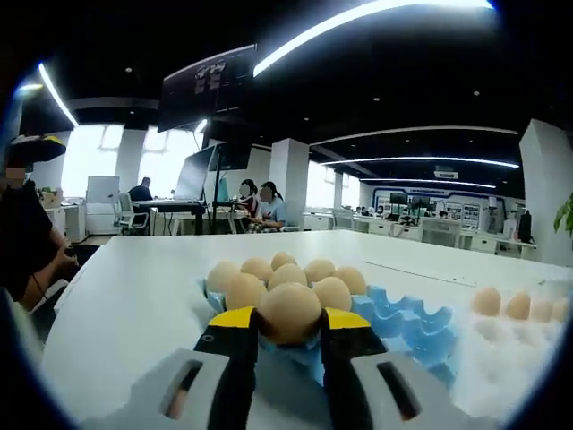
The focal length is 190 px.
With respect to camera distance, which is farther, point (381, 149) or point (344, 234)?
point (381, 149)

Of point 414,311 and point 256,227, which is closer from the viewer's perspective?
point 414,311

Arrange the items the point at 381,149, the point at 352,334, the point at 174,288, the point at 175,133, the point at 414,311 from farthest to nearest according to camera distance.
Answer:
the point at 381,149 > the point at 175,133 > the point at 174,288 > the point at 414,311 > the point at 352,334

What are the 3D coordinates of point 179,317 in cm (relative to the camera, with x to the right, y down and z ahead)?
(-11.7, 10.2, 15.8)

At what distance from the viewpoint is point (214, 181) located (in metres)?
4.094

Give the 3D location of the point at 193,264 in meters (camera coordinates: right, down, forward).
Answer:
(-0.188, 0.084, 0.330)

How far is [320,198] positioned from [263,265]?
18.375 feet

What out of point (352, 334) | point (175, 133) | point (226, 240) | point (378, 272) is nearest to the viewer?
point (352, 334)

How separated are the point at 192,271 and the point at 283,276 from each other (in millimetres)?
201

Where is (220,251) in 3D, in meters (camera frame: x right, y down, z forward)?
(-0.175, 0.075, 0.456)

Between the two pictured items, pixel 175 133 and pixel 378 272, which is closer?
pixel 378 272

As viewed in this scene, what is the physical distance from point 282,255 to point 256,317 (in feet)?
0.548

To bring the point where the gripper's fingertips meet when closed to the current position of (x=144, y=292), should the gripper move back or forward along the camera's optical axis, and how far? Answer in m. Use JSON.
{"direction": "forward", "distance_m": 0.057}

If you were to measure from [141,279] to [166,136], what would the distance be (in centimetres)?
489.7

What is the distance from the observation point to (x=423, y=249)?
602 mm

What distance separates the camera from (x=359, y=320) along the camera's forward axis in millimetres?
85

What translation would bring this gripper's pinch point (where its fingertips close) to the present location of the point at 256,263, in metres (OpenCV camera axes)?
(-0.049, -0.007, 0.085)

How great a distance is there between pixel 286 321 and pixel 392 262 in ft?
1.472

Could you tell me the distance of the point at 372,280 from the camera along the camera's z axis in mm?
313

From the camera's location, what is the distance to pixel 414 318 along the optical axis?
0.116 meters

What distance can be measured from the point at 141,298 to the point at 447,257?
0.776 metres

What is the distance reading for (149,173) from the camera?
3.475 metres

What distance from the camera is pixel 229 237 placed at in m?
0.647

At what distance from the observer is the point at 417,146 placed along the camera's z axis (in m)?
3.574

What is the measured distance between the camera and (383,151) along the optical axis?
4.398 m

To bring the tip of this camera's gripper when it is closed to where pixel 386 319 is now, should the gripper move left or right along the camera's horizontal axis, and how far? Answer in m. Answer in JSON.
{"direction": "right", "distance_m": 0.070}

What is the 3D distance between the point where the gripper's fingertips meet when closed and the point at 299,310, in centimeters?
3.5
